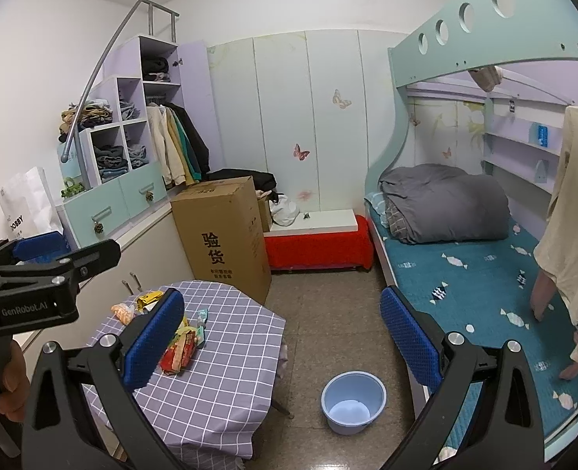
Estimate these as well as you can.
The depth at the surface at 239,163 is one hundred eighty-six centimetres.
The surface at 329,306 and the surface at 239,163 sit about one hundred twenty-eight centimetres from each other.
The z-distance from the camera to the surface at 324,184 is one hundred eighty-seven centimetres.
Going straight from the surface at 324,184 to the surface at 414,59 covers one hundred seventeen centimetres.
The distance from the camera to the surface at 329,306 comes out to one hundred fifty-four centimetres.
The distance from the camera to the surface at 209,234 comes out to one hundred thirty-six centimetres.
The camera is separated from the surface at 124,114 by one hundred four centimetres.
